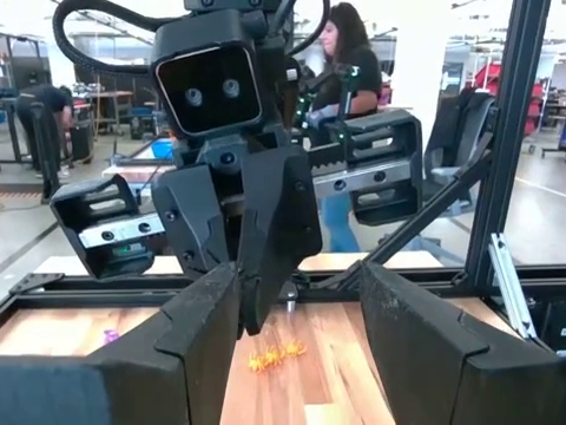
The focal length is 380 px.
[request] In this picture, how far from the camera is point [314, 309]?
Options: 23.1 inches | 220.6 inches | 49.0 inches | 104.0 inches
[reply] 23.1 inches
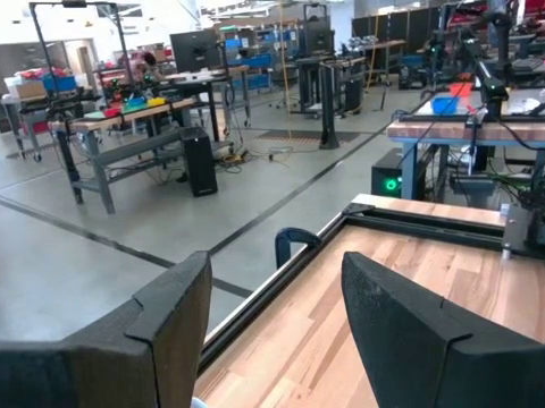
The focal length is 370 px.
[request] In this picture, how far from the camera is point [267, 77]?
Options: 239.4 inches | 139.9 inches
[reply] 239.4 inches
